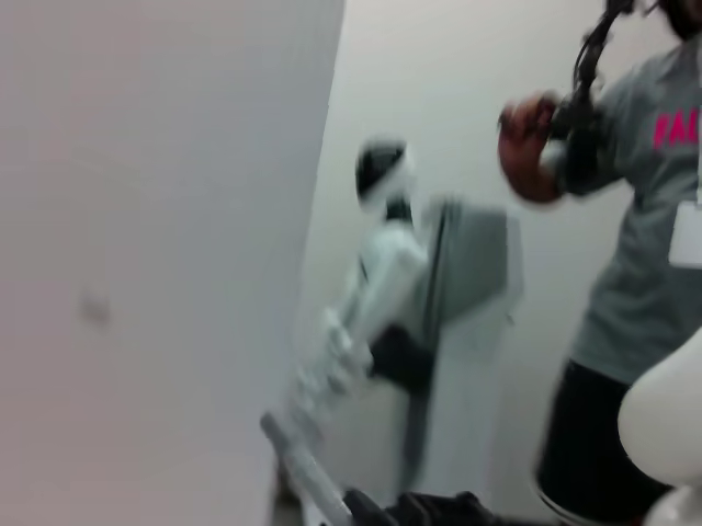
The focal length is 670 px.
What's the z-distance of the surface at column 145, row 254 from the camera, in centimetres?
69.5

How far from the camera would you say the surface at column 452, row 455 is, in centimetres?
197.5

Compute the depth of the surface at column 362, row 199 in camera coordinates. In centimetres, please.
204.0

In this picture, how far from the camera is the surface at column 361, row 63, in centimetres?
245.2

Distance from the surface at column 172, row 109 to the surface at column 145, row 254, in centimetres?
15.2

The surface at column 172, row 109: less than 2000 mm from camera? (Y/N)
Y

